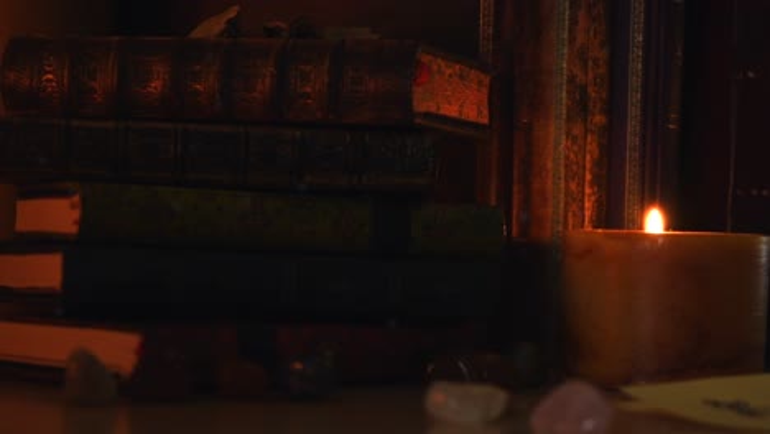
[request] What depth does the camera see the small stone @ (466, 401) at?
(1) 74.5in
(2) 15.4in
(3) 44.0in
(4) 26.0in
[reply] 4
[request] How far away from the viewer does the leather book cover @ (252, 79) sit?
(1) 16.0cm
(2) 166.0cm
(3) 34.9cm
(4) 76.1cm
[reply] 4
